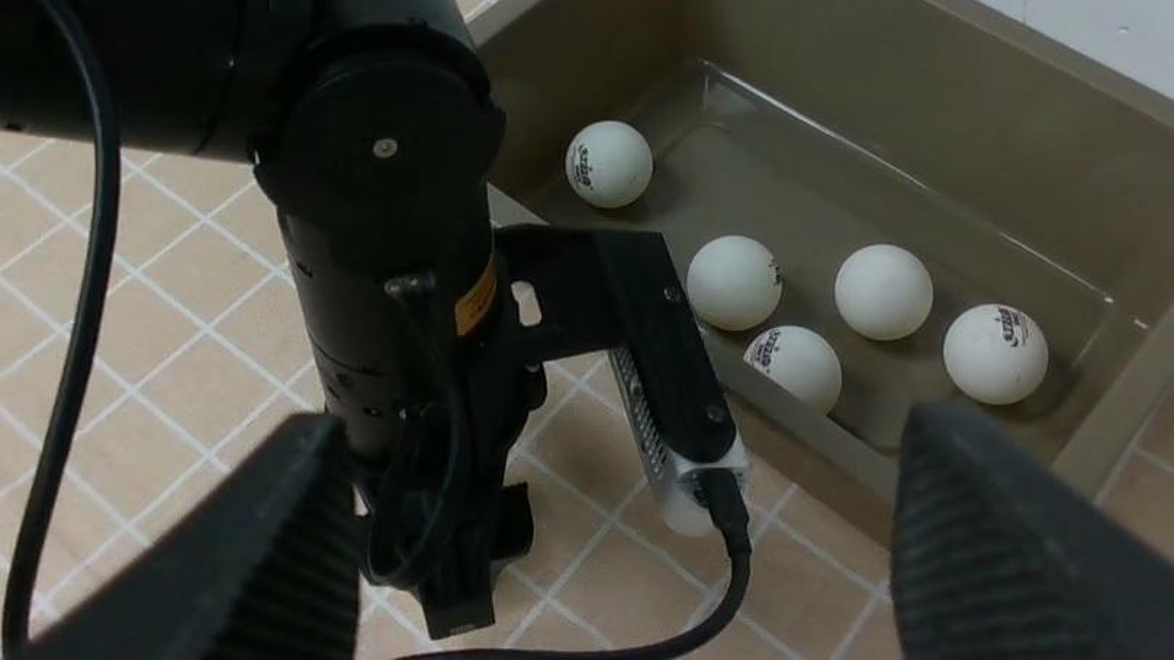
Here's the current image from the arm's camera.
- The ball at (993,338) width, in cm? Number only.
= 4.0
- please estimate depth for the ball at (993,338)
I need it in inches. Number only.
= 20.6
